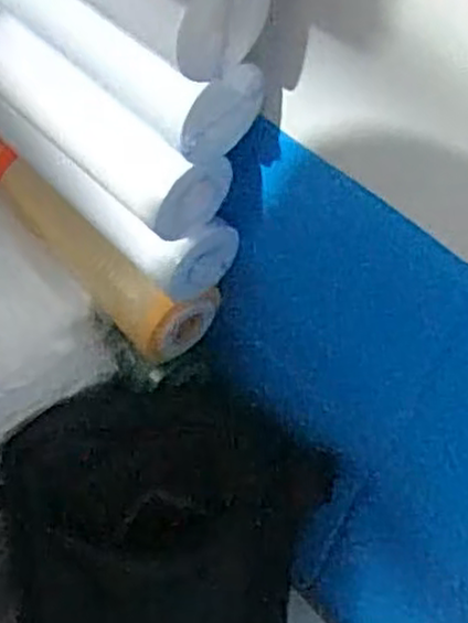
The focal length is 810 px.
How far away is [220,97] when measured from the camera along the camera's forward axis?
0.403 metres

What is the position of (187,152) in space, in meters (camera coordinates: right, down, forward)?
(-0.025, -0.084, 0.421)

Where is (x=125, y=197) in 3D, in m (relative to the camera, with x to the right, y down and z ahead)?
(-0.064, -0.067, 0.469)

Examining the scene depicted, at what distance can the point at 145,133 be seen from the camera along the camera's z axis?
432 millimetres

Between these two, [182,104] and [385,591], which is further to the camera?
[385,591]

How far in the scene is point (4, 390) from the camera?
52.3 centimetres

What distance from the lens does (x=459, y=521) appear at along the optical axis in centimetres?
57.2

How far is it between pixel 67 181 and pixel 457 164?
258mm

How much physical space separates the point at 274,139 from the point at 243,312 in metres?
0.148

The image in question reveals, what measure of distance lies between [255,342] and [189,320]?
0.053m

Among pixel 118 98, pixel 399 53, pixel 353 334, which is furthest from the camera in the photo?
pixel 353 334

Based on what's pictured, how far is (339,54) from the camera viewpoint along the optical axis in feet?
1.286

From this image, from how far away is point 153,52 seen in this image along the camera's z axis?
1.260 feet

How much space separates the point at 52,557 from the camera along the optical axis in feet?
1.985

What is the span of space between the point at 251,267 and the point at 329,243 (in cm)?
6.0

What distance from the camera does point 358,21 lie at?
1.219 ft

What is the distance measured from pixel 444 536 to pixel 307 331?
6.75 inches

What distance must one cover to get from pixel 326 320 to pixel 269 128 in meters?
0.149

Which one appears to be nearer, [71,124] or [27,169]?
[71,124]

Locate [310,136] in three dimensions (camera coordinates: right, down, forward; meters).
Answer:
(0.041, -0.094, 0.431)

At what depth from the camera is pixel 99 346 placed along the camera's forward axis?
1.855 ft

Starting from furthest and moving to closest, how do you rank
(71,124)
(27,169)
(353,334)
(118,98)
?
(27,169) → (353,334) → (71,124) → (118,98)

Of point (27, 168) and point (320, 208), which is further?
point (27, 168)
